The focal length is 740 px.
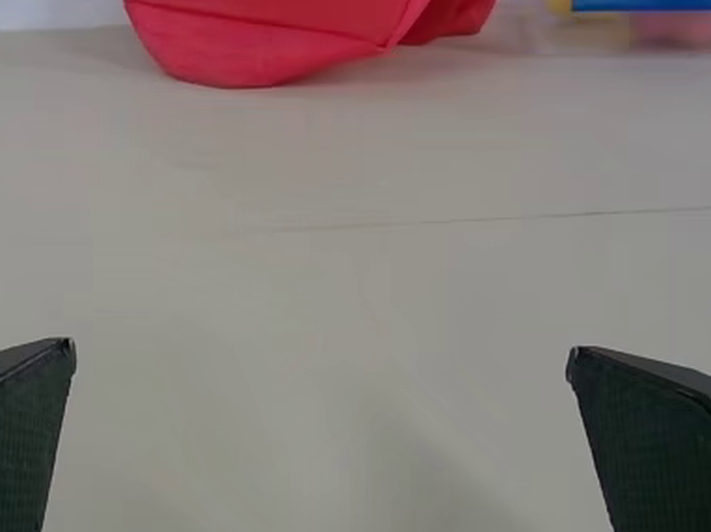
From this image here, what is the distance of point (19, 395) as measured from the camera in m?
0.076

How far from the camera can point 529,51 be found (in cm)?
53.5

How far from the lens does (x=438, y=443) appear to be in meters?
0.167

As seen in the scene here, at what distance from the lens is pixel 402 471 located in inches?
6.26

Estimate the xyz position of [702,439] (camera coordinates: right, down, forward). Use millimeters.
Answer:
(34, 17, 75)

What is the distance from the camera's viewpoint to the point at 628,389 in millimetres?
90

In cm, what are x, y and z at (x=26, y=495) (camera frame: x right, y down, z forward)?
(-3.7, 2.6, 7.7)

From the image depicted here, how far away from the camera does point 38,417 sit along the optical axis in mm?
82

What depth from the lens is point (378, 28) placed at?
47.2cm

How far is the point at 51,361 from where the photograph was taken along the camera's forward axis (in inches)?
3.47

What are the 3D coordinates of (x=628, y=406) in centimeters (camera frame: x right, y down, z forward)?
(3.2, 1.7, 9.0)

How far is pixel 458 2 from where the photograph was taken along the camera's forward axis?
51.2cm
